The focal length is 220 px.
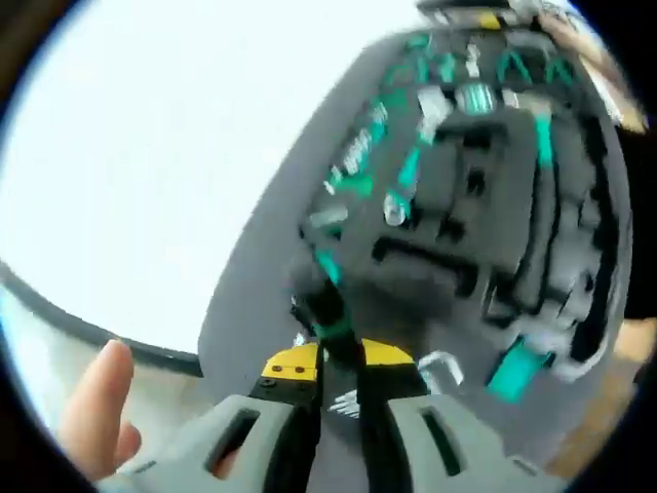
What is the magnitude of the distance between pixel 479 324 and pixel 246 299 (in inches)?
15.46

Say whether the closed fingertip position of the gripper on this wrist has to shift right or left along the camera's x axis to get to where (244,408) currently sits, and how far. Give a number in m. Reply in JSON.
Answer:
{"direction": "left", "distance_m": 0.026}

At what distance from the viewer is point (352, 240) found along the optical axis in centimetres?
23.0

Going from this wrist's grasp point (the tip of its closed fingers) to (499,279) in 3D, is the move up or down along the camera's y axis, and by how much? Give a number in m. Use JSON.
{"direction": "up", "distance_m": 0.026}

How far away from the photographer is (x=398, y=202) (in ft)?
0.68

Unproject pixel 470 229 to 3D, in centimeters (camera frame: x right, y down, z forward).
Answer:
(11.1, -1.3, 15.0)

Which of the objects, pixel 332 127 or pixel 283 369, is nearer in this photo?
pixel 283 369

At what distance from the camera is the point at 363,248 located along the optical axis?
0.22 meters

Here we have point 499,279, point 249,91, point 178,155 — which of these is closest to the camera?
point 499,279

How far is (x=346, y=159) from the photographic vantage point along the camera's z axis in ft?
0.96

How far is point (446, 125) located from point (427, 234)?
0.453 feet

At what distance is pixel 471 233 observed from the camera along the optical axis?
149 millimetres

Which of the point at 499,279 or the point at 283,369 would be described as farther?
the point at 499,279

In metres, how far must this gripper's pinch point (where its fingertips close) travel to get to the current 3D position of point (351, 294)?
0.09

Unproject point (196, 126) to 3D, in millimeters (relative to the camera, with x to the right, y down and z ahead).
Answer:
(-314, -275, 372)

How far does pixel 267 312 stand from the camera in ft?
1.11

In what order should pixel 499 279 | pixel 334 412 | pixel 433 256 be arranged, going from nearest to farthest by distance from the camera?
pixel 499 279 → pixel 433 256 → pixel 334 412

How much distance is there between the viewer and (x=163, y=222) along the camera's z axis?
38.8 centimetres

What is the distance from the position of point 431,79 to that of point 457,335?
13.96 inches

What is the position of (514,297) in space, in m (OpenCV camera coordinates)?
(0.131, 0.037, 0.113)

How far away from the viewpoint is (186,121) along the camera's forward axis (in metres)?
0.35

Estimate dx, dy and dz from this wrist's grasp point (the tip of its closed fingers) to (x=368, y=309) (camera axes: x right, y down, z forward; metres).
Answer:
(0.038, 0.013, 0.085)

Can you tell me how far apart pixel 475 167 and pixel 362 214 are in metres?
0.13

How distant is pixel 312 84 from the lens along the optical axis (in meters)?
0.52

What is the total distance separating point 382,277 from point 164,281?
51.8cm

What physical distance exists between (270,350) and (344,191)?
25.9cm

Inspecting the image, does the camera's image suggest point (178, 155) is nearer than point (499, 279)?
No
